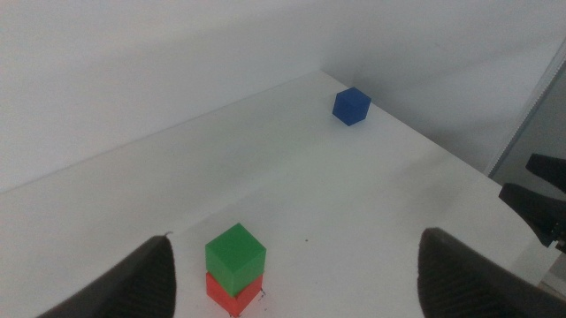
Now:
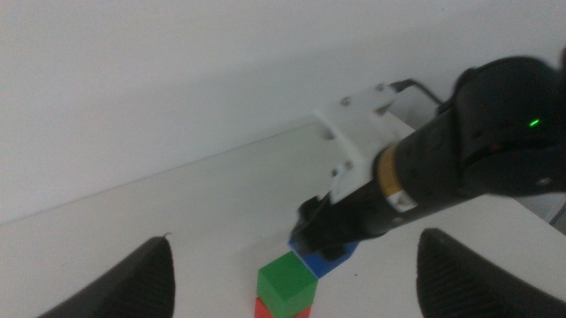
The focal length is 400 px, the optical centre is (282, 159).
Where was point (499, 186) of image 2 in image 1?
moved
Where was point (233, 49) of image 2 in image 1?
[166, 18]
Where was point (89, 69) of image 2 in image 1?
[5, 46]
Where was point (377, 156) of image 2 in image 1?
moved
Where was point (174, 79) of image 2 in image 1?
[103, 54]
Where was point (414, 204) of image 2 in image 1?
moved
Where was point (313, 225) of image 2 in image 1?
moved
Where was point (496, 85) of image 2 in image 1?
moved
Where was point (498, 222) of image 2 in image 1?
[439, 178]
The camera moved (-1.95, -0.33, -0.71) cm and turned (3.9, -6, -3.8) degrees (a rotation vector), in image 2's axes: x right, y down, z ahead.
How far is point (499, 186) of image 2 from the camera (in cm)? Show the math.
In image 1: it moved, so can't triangulate
Depth ~ 20.7 cm
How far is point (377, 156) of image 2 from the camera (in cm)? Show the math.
In image 1: it moved, so can't triangulate
Depth ~ 27.1 cm
